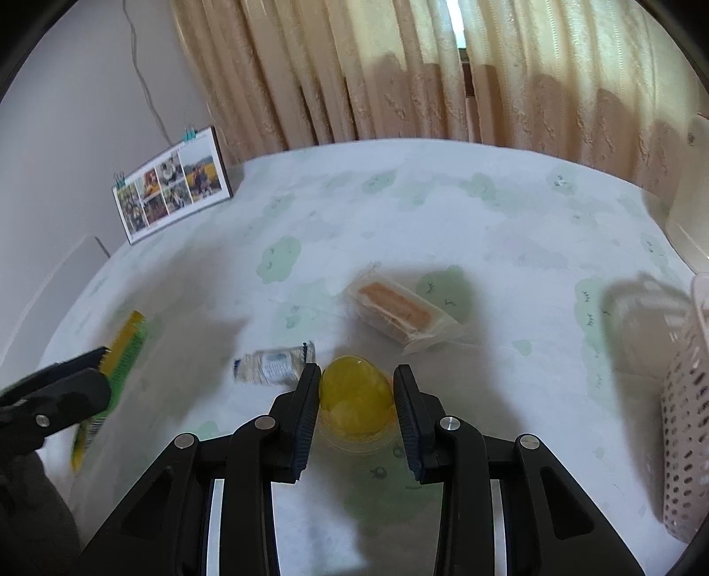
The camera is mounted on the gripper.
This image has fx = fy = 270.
The distance from the camera to the spot at (132, 188) is 388 mm.
Of the spot at (192, 176) and the spot at (474, 248), the one in front from the camera's view is the spot at (474, 248).
Between the spot at (316, 167) and the spot at (202, 381), the greater distance from the camera belongs to the spot at (316, 167).
From the lens, the spot at (247, 78) is about 687 mm away.
In camera coordinates, the spot at (188, 105) has a depth of 788 mm.
